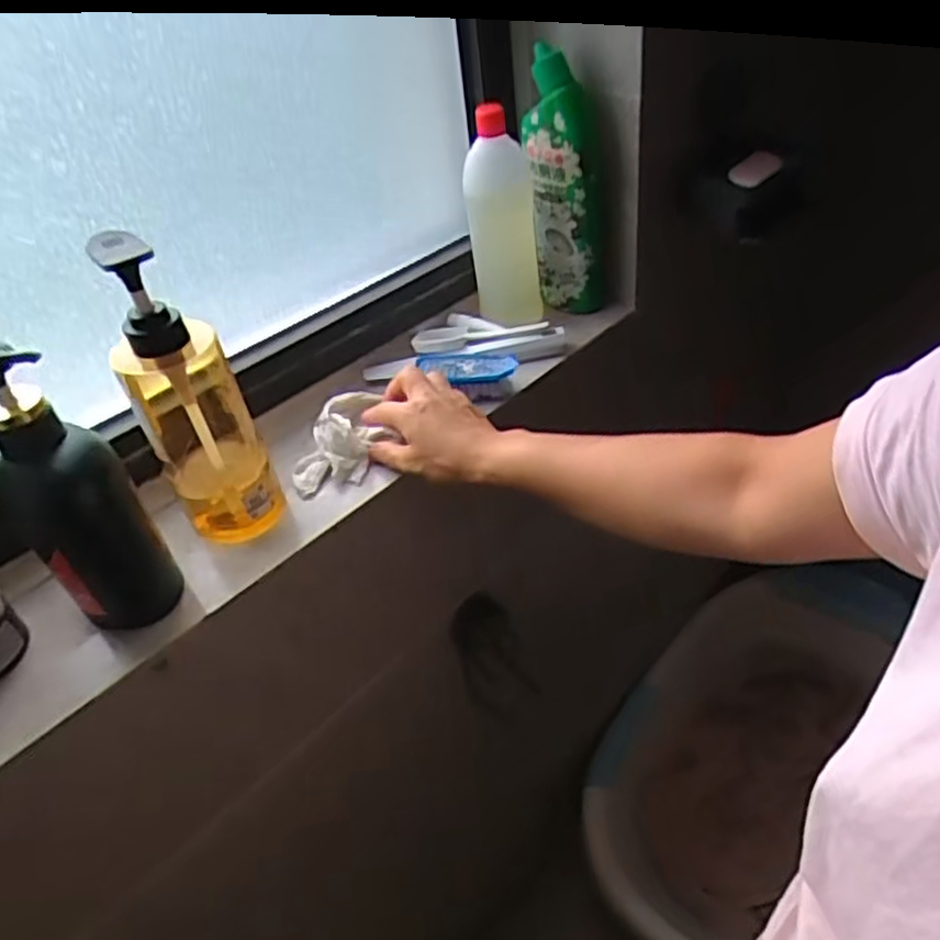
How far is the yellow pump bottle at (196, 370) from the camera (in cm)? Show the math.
Opposite edges: (103, 231), (257, 538)
Actual size ≈ 23.8 cm
Size in the image = sqrt((257 - 103)^2 + (538 - 231)^2) = 343 px
Focal length ≈ 760 px
Distance = focal length * actual size / size in the image = 760 * 23.8 / 343 = 52.7 cm
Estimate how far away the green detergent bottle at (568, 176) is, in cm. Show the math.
Opposite edges: (544, 39), (580, 314)
Actual size ≈ 26.7 cm
Size in the image = sqrt((580 - 544)^2 + (314 - 39)^2) = 277 px
Distance = focal length * actual size / size in the image = 760 * 26.7 / 277 = 73.3 cm
